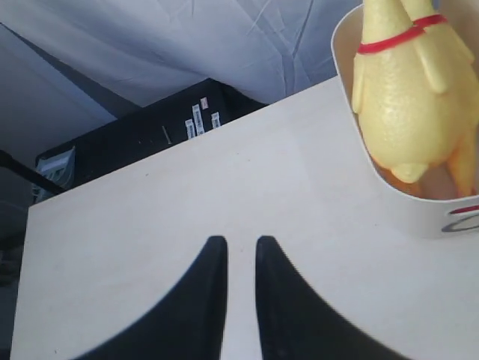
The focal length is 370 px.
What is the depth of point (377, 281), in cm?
41.2
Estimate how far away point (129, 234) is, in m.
0.567
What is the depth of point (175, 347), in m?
0.061
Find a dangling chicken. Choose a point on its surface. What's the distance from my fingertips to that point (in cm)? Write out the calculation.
Where the fingertips would meet: pixel (243, 261), depth ≈ 12.0 cm
Dangling chicken: pixel (415, 125), depth ≈ 29.2 cm
Forward = object depth - fingertip depth = 29.2 - 12.0 = 17.2 cm
Right of the fingertips ≈ 13.7 cm
Down from the fingertips ≈ -6.1 cm
Straight-line distance = √(forward² + right² + down²) = √(17.2² + 13.7² + (-6.1)²) = 22.8 cm
